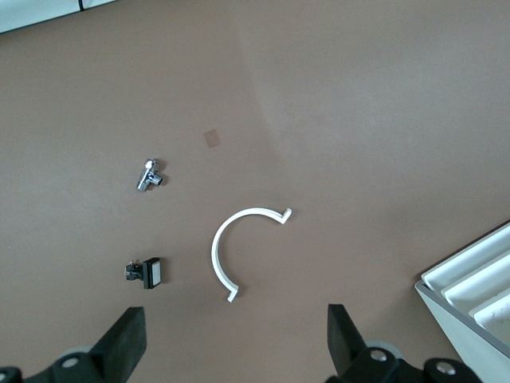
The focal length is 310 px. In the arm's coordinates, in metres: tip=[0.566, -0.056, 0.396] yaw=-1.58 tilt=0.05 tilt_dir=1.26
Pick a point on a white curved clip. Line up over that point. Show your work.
White curved clip: pixel (273, 215)
Going straight down, the gripper lands at: (262, 213)
Error right in the image ≈ 0.021 m
Error up in the image ≈ -0.003 m
Image right, in the arm's axes = (cos(yaw), sin(yaw)) = (cos(-1.58), sin(-1.58)) = (-0.009, -1.000)
Image up, in the arm's axes = (-sin(yaw), cos(yaw)) = (1.000, -0.009)
Move = error right × image right + error up × image up = 0.021 × (-0.009, -1.000) + (-0.003) × (1.000, -0.009) = (-0.003, -0.021) m
New position = tip + move = (0.566, -0.056) + (-0.003, -0.021) = (0.563, -0.077) m
Distance to move = √((-0.003)² + (-0.021)²) = 0.021 m
Lined up before moving (within 0.02 m)? 0.021 ≥ 0.02, so no
